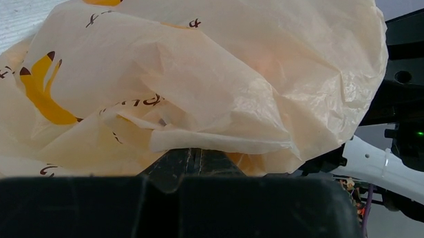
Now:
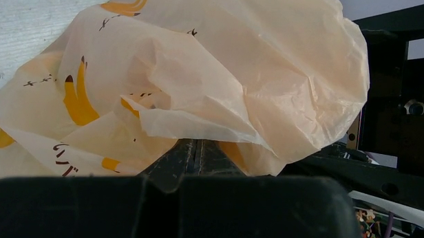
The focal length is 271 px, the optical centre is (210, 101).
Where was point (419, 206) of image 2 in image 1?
moved
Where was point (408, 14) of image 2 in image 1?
moved
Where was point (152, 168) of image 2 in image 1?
on the gripper
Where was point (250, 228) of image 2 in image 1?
on the gripper
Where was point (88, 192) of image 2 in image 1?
on the gripper
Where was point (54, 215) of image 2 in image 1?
on the gripper
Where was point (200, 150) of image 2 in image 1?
on the gripper
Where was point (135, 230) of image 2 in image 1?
on the gripper
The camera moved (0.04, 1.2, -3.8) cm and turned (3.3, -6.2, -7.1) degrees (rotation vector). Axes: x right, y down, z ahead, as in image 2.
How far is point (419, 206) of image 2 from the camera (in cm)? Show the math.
In image 1: it moved, so can't triangulate
Depth by eye ≈ 15.3 cm
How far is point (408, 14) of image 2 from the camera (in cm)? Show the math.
In image 1: it moved, so can't triangulate
Depth by eye ≈ 17.4 cm
